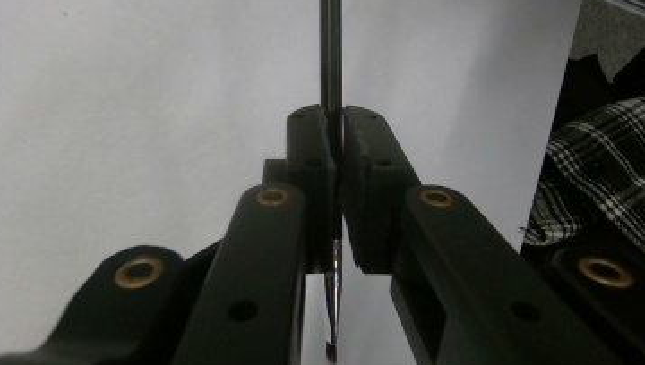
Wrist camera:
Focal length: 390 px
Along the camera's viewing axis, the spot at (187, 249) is 162mm out.
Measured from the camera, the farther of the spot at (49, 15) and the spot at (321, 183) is the spot at (49, 15).
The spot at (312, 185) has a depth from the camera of 89mm.
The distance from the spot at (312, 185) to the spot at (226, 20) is 146mm.
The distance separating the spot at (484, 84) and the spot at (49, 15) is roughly 225mm.
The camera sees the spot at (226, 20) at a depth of 198mm.
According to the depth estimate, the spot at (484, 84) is 206mm from the camera.
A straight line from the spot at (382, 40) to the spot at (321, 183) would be 144mm long.
